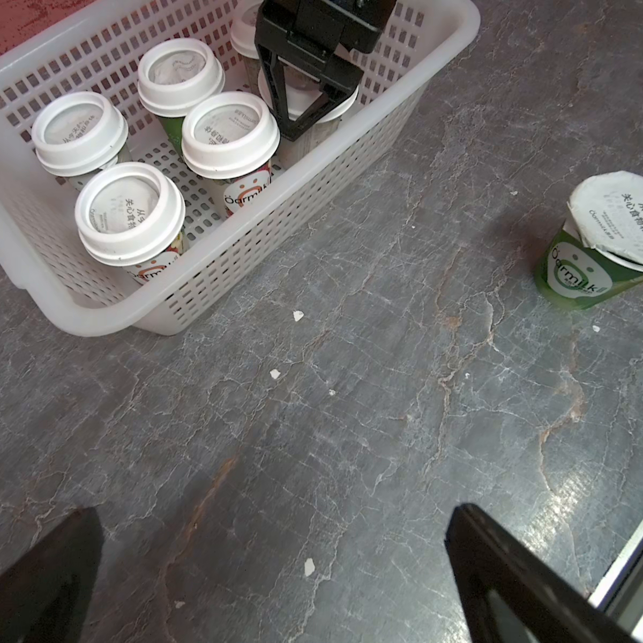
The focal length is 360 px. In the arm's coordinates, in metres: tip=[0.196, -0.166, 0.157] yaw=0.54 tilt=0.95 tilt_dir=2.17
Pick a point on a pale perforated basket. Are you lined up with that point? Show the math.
Pale perforated basket: at (188, 301)
Where the gripper would land if lowered straight down: (297, 519)
Error right in the image ≈ -0.067 m
Error up in the image ≈ 0.122 m
Image right, in the arm's axes = (cos(yaw), sin(yaw)) = (cos(0.54), sin(0.54)) = (0.858, 0.514)
Image up, in the arm's axes = (-sin(yaw), cos(yaw)) = (-0.514, 0.858)
Move = error right * image right + error up * image up = -0.067 * (0.858, 0.514) + 0.122 * (-0.514, 0.858) = (-0.120, 0.070) m
Goal = tip + move = (0.196, -0.166) + (-0.120, 0.070) = (0.076, -0.096) m
Distance to move = sqrt((-0.120)^2 + 0.070^2) = 0.139 m
Lined up (within 0.02 m)? 0.139 >= 0.02, so no
